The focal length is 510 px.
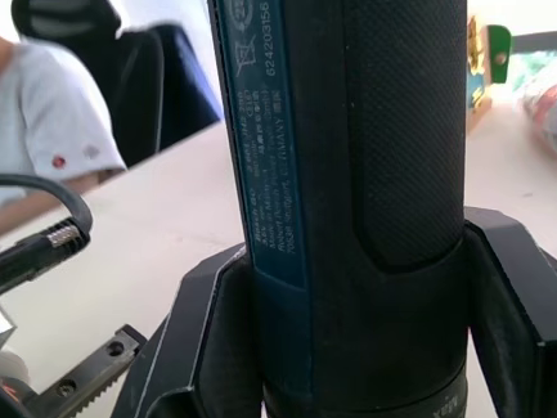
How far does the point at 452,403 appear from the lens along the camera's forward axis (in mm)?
83

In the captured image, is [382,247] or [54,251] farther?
[54,251]

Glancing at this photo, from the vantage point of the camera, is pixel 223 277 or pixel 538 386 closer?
pixel 538 386

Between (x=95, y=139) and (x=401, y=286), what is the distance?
95.3 cm

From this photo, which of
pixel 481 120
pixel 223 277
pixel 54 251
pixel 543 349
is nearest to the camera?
pixel 543 349

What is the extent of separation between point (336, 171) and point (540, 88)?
48.0 cm

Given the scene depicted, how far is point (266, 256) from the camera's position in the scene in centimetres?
7.4

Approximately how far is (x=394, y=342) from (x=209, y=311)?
28mm

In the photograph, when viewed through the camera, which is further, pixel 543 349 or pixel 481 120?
pixel 481 120

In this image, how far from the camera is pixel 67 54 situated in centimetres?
98.3

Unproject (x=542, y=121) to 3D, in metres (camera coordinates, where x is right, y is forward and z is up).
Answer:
(0.228, 0.423, 0.076)

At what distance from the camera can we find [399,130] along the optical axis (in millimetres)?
64

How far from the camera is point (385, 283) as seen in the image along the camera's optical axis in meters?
0.070

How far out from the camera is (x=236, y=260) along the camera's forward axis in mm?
85

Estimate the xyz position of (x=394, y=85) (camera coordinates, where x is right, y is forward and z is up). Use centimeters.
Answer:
(1.4, 6.2, 1.5)

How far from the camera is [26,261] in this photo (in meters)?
0.133

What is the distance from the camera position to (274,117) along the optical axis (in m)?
0.065

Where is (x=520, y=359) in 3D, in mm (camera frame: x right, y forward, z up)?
(30, 59, -19)

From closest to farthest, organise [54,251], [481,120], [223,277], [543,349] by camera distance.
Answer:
1. [543,349]
2. [223,277]
3. [54,251]
4. [481,120]

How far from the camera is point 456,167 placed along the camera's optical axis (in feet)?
0.232

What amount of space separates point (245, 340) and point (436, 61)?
5.1 cm

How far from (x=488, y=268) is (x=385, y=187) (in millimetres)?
20
